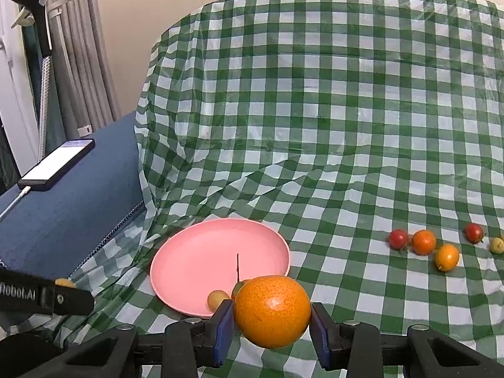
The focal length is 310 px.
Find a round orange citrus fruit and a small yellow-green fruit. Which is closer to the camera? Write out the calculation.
Round orange citrus fruit: at (272, 306), depth: about 12.9 cm
Small yellow-green fruit: at (496, 246), depth: about 41.9 cm
Depths: 12.9 < 41.9
Closer to the camera: round orange citrus fruit
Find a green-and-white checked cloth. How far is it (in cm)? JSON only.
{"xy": [342, 115], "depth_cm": 65.3}
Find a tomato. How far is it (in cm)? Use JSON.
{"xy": [422, 243], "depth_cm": 43.2}
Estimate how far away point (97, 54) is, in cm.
87.1
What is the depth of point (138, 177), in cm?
54.1
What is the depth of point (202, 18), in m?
0.65
